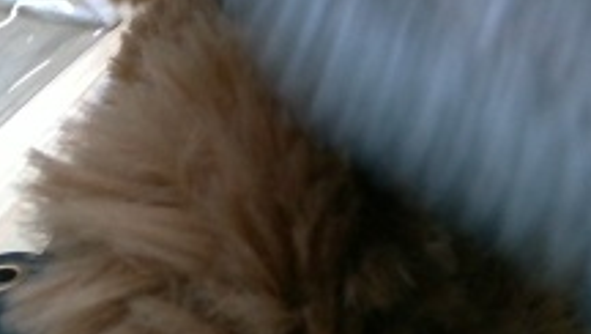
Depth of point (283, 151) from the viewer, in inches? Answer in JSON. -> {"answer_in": 2.6}
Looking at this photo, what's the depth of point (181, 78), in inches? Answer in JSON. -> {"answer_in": 2.9}
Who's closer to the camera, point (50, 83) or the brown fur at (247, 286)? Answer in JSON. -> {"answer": "brown fur at (247, 286)"}
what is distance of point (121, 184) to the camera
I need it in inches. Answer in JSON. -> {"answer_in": 2.7}
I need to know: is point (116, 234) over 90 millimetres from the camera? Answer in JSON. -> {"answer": false}
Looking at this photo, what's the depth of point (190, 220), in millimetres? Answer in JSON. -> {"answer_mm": 64}
